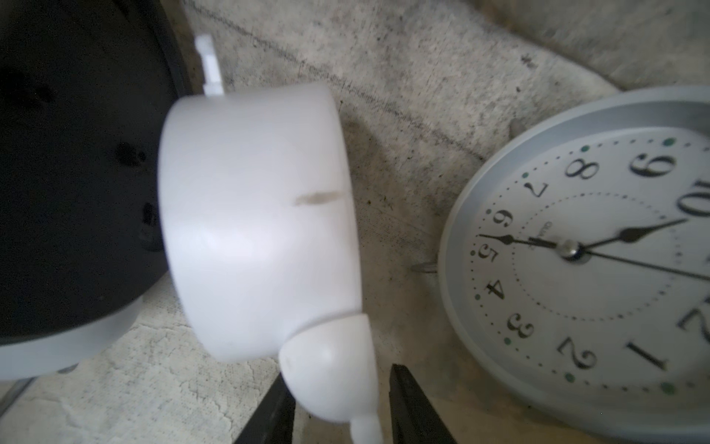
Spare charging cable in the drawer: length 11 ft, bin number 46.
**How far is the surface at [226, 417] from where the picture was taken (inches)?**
It's about 5 in away.

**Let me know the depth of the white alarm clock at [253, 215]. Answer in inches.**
It's roughly 2 in from the lens.

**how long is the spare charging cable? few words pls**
11 ft

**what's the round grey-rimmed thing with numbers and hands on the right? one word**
Clock

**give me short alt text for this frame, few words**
Wrist view of round household items

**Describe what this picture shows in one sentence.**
Black gripper tips reach in from the bottom toward a white rounded object with a smudge on it, with a grey-rimmed dial on the right and a dark round item on the left, all on a mottled grey surface.

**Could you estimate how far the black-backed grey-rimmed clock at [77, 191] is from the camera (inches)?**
Looks like 3 in.

